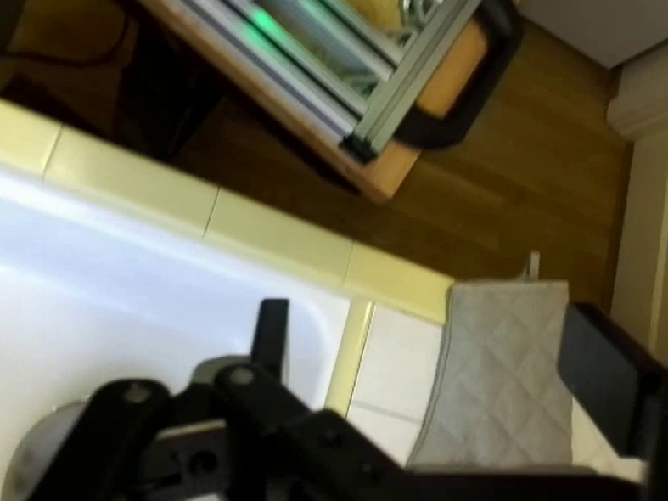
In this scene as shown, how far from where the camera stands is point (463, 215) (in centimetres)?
192.6

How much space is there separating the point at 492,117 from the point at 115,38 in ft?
3.780

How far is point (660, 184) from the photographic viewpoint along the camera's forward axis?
2013mm

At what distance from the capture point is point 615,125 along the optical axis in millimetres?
2181

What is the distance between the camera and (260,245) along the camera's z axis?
0.641 metres

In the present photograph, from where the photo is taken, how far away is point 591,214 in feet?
6.906

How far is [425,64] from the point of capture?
76.5 centimetres

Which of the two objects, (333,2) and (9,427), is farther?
(333,2)

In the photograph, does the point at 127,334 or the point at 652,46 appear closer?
the point at 127,334

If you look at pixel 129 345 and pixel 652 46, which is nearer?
pixel 129 345

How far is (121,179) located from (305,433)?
554 mm

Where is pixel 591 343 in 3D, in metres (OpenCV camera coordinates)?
(0.061, 0.022, 0.150)

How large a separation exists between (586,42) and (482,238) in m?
0.731

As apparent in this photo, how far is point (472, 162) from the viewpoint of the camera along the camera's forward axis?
1.963 meters

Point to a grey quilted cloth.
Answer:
(499, 374)

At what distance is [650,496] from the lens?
0.269ft

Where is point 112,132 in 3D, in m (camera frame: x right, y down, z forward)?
(-0.568, -0.303, 1.583)

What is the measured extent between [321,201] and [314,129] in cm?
101.8
